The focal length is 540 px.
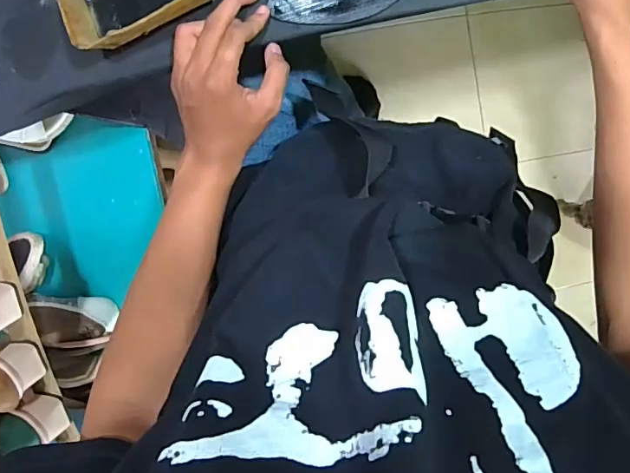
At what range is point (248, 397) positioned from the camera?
27.4 centimetres

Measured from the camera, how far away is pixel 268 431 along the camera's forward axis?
9.81 inches

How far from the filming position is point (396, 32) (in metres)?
1.199

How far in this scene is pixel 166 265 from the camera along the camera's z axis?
435 mm

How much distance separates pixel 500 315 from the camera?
29.9 centimetres

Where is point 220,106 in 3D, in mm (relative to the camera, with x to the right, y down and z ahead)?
(-79, -106, 428)

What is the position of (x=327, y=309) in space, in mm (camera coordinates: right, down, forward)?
(7, 43, 319)

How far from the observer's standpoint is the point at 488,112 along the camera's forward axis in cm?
125.3

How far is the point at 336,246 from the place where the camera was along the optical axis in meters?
0.356

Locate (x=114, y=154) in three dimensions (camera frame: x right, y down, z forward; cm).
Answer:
(-30.2, -11.8, 75.5)

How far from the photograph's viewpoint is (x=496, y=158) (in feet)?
1.543

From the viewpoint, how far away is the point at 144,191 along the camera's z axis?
773mm
